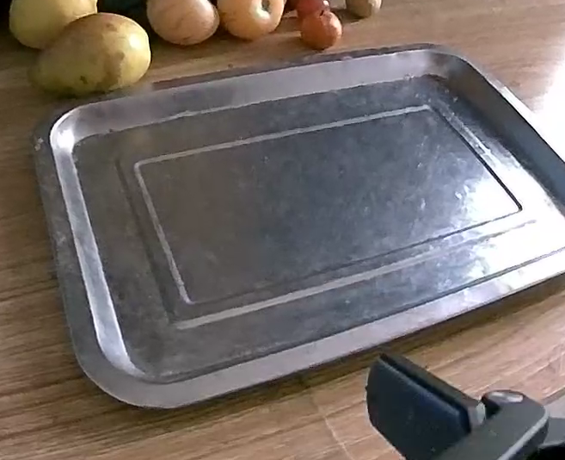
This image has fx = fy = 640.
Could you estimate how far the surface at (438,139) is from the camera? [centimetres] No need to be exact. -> About 39 cm.
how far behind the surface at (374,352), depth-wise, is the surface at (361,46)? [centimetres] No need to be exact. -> About 18 cm.
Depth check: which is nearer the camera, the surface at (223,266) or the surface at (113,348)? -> The surface at (113,348).
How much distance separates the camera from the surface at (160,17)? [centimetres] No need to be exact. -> About 40 cm.
